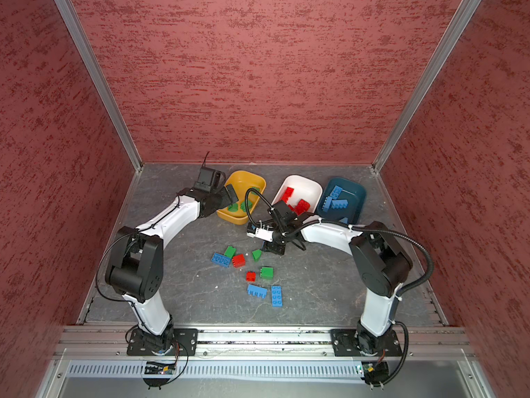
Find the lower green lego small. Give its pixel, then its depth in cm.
(256, 254), 91.6 cm
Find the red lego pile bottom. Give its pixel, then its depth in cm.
(239, 261), 91.8 cm
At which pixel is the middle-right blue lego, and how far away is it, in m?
(337, 191), 1.111 m
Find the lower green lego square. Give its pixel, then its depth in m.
(266, 273), 0.877 m
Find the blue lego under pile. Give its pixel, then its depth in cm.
(223, 261), 91.0 cm
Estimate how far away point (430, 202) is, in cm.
91.7
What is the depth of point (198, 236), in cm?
99.2
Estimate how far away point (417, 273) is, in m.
0.939
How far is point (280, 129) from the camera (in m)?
1.099
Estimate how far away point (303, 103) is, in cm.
100.4
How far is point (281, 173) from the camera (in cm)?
121.6
